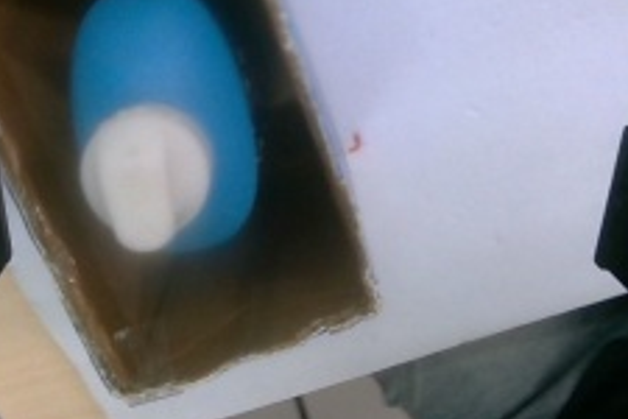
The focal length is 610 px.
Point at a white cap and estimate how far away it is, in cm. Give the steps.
Pixel: (163, 124)
Opposite edges: (102, 120), (192, 220)
Size in pixels = √((192 - 102)² + (220 - 120)²) = 135 px
True size ≈ 3.3 cm
Depth = focal length × true size / size in pixels = 610 × 3.3 / 135 = 14.9 cm
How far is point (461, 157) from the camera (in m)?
0.343
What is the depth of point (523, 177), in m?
0.343
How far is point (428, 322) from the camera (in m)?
0.369
